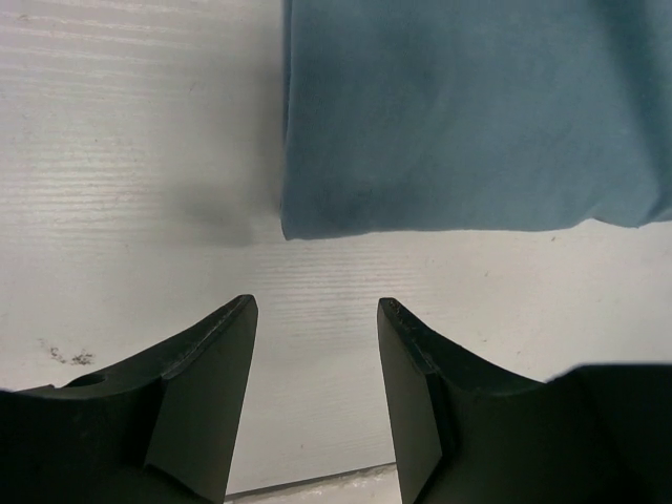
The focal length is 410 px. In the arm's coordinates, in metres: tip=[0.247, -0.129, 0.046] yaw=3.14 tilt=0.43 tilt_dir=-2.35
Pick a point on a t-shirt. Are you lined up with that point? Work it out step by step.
T-shirt: pixel (473, 105)
Spot straight below the gripper: (295, 257)
Offset right in the image ≈ 0.069 m
Offset up in the image ≈ 0.059 m
Image right, in the arm's axes = (cos(yaw), sin(yaw)) = (cos(3.14), sin(3.14)) = (-1.000, 0.002)
Image up, in the arm's axes = (-sin(yaw), cos(yaw)) = (-0.002, -1.000)
Move = offset right × image right + offset up × image up = 0.069 × (-1.000, 0.002) + 0.059 × (-0.002, -1.000) = (-0.069, -0.059) m
Goal = tip + move = (0.247, -0.129) + (-0.069, -0.059) = (0.178, -0.188) m
Length of the move = √((-0.069)² + (-0.059)²) = 0.091 m
Lined up (within 0.02 m)? 0.091 ≥ 0.02, so no
